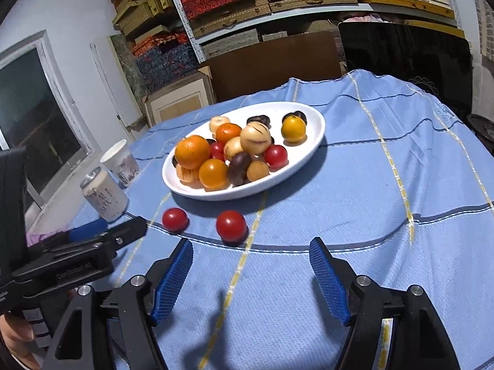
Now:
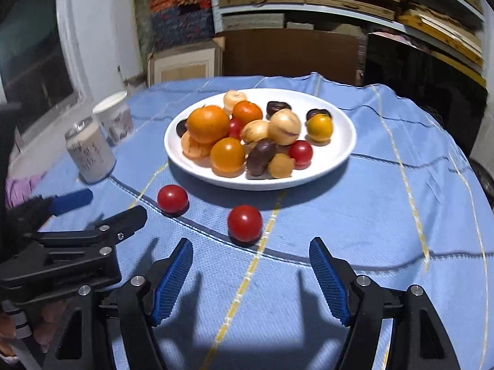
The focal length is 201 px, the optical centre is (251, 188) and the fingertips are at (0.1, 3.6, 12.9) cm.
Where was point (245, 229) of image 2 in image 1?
[231, 230]
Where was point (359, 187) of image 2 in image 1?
[339, 172]
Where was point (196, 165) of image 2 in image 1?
[192, 188]
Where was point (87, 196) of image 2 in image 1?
[102, 225]
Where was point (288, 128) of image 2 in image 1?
[256, 138]
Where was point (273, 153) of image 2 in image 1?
[248, 162]
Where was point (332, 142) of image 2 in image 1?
[308, 138]
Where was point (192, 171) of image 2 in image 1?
[187, 194]
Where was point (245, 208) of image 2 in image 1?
[228, 213]
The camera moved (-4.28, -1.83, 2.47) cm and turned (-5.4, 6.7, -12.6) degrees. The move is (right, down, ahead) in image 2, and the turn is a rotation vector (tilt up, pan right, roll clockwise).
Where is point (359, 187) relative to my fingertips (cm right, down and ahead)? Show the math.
In image 1: (339, 172)
Lens distortion: too large to triangulate
Estimated depth ≈ 20.8 cm
Right of the camera ≈ 12.4 cm
Down from the camera ≈ -0.2 cm
From the fingertips = (right, down, depth) − fingertips = (12.4, -0.2, 20.8) − (0.1, 3.6, 12.9) = (12.3, -3.8, 7.9) cm
Between the fingers? no
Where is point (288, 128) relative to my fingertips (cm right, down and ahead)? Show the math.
In image 1: (256, 138)
Lens distortion: small
Corrected for the turn = (256, 138) rotated by (5.4, -6.7, 12.6) degrees = (246, 117)
Shift in x = 246 − 288 = -42 px
Pixels from centre = 246 − 251 = -5 px
Depth = (focal length × move right − pixels from centre × move ahead) / shift = (201 × (-4.28) − (-5) × 2.47) / (-42) = (-860.28 − (-12.35)) / (-42) = -847.93 / (-42) = 20.2 cm
Right of the camera ≈ 3.8 cm
Down from the camera ≈ -6.4 cm
From the fingertips = (right, down, depth) − fingertips = (3.8, -6.4, 20.2) − (0.1, 3.6, 12.9) = (3.7, -10.0, 7.3) cm
Between the fingers? no
